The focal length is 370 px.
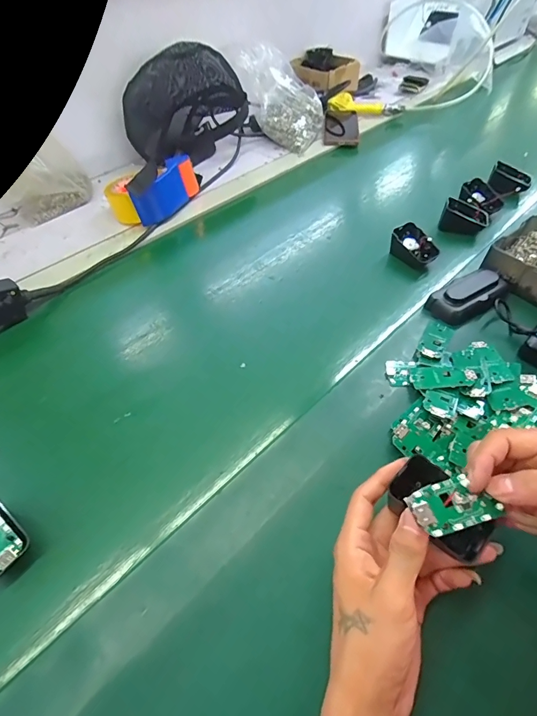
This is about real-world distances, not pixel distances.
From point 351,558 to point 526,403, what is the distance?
246 mm

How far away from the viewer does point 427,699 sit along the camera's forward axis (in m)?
0.254

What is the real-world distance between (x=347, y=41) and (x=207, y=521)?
135.0 centimetres

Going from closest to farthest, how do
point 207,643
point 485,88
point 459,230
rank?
point 207,643
point 459,230
point 485,88

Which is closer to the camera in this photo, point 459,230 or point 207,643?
point 207,643

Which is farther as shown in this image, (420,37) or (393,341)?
(420,37)

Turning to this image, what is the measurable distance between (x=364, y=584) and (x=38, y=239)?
0.700 metres

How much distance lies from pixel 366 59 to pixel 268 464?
4.320ft

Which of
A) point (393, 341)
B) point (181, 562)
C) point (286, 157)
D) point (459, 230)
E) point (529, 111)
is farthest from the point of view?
point (529, 111)

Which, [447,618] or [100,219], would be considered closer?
[447,618]

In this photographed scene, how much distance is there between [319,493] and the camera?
0.341 m

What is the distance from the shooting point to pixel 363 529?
0.877 ft

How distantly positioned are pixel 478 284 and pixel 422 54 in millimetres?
1078

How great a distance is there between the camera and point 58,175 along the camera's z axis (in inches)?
25.67

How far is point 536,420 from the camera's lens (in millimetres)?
358

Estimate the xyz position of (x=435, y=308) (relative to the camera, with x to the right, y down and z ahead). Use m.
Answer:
(0.214, -0.063, 0.476)

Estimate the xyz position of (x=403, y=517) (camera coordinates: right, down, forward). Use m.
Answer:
(0.092, 0.109, 0.254)

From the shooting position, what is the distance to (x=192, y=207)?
0.676 meters

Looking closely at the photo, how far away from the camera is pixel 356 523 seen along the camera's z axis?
0.268 m

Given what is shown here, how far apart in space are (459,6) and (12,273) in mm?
1353

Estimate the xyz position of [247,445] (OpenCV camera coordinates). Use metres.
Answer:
(-0.021, 0.089, 0.379)

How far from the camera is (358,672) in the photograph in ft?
0.699

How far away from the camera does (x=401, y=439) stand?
354mm
